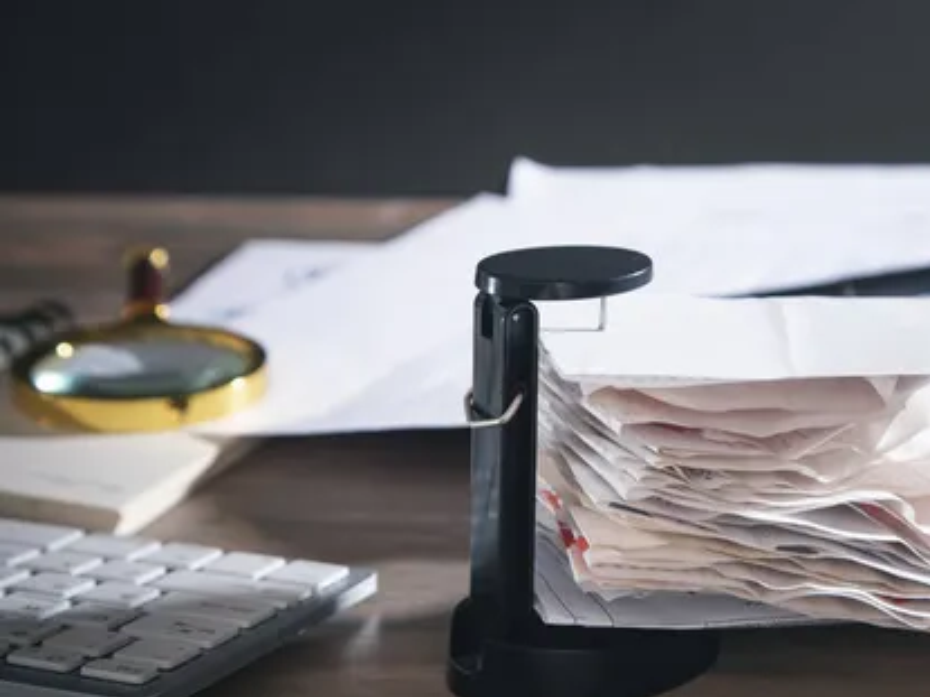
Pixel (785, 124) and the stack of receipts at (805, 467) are 0.713 metres apart.
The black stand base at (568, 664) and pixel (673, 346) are 0.083 metres apart.
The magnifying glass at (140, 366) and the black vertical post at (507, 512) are 0.255 metres apart.
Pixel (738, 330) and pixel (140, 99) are 0.736 metres apart.
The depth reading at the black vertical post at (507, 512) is 0.757 metres.
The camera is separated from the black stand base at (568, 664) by 0.752 metres.
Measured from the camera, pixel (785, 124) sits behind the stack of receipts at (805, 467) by 0.697 metres.
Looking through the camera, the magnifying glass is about 0.974 metres away.
